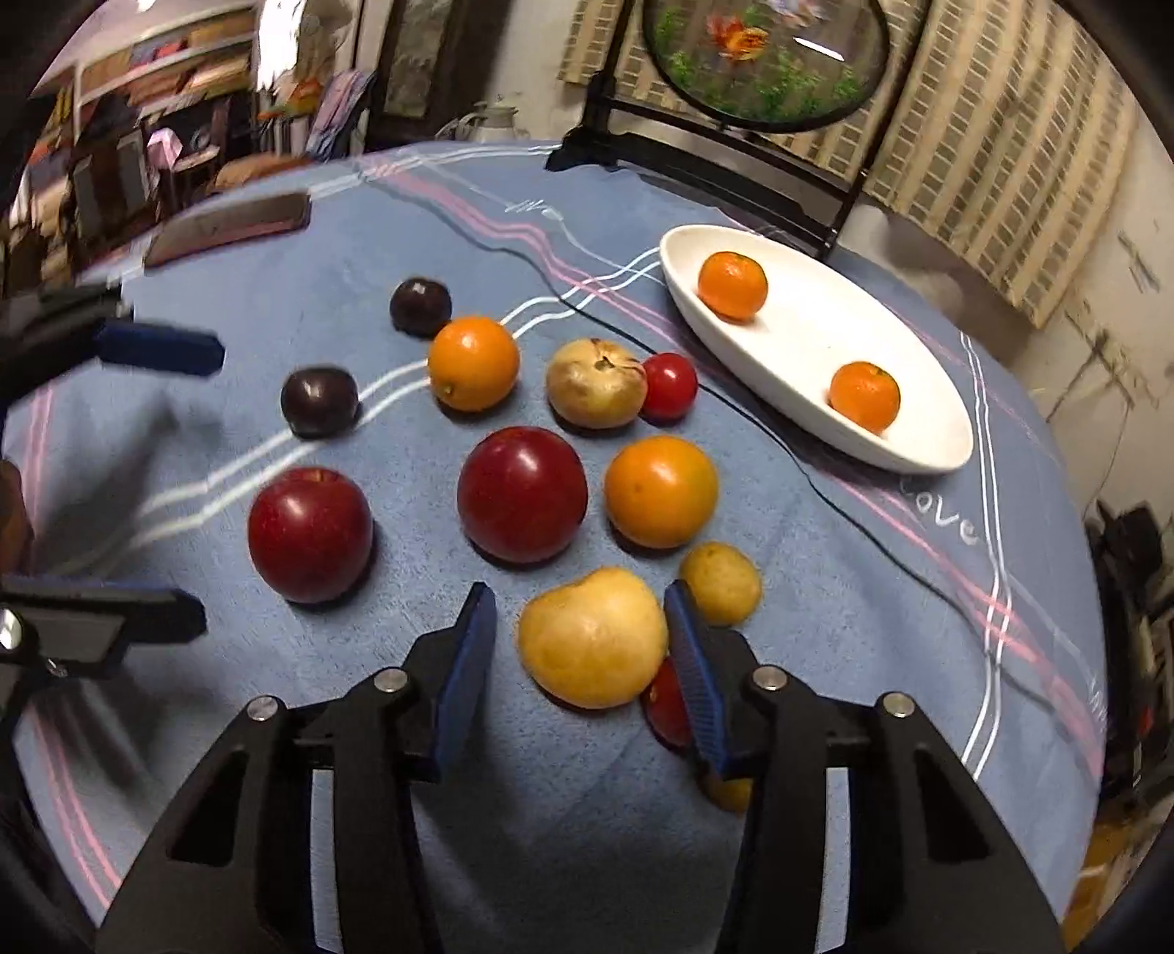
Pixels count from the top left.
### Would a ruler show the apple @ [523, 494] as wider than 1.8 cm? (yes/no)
yes

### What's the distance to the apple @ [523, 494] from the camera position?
12.3 cm

